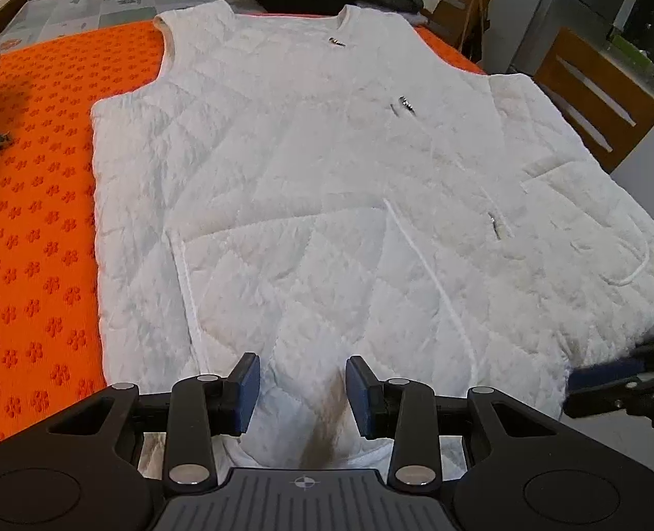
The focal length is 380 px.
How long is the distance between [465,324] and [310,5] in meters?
0.584

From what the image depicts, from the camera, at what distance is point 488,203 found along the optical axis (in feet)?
0.925

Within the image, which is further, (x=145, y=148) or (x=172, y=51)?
(x=172, y=51)

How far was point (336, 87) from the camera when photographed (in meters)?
0.341

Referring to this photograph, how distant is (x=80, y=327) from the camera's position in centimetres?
17.7

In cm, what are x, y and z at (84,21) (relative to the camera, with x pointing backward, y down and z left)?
(-43.1, -39.2, 37.5)

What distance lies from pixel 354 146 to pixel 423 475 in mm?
258

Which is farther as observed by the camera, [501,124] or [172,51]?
[501,124]

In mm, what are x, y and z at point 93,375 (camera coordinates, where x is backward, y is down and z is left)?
(-164, 56, 117)

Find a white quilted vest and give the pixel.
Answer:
(310, 181)

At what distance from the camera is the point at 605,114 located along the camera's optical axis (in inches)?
33.01

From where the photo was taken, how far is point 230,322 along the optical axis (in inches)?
6.70

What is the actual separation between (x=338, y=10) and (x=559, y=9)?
3.221 feet

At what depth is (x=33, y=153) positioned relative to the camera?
242 mm

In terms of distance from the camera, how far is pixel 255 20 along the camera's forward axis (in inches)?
17.83

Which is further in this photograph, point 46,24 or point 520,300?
point 46,24

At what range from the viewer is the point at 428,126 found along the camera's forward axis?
0.337 m

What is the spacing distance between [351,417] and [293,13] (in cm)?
62.1
